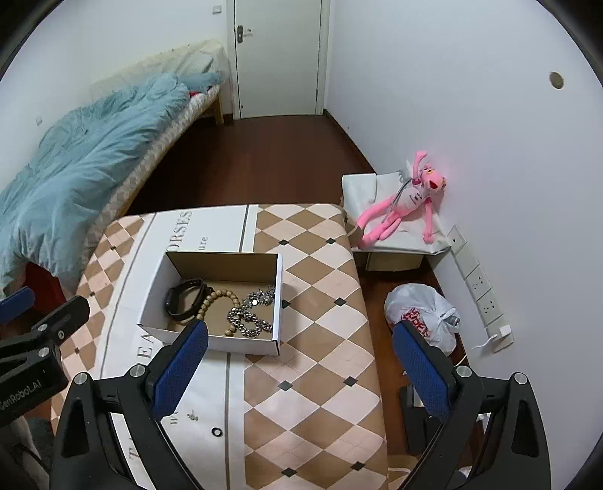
Operator: camera to the desk located at (x=320, y=377) distance pls
Use a full sentence.
Robot: From the viewpoint of this photo, the desk located at (x=320, y=377) is 26.8 cm away.
Operator: please estimate depth for the spot at (x=111, y=316)
Use a full sentence.
Robot: In this image, the depth of the spot at (x=111, y=316) is roughly 29.5 cm.
Operator: how about the spot at (x=375, y=347), is it farther than 40 cm from the camera
Yes or no?
Robot: yes
Operator: what depth is the spot at (x=471, y=224) at
Use a full sentence.
Robot: The camera sees the spot at (x=471, y=224) at a depth of 57.7 cm.
